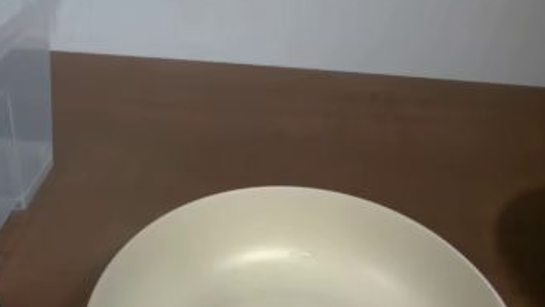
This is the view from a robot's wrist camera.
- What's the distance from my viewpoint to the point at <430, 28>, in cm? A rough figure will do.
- approximately 61 centimetres
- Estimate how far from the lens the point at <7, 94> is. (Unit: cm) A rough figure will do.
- approximately 31 centimetres
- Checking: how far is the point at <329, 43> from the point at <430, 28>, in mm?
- approximately 117 millimetres
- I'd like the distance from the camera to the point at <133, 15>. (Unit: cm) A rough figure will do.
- approximately 60 centimetres
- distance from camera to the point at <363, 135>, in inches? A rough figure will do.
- approximately 20 inches
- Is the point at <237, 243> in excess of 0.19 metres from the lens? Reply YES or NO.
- YES
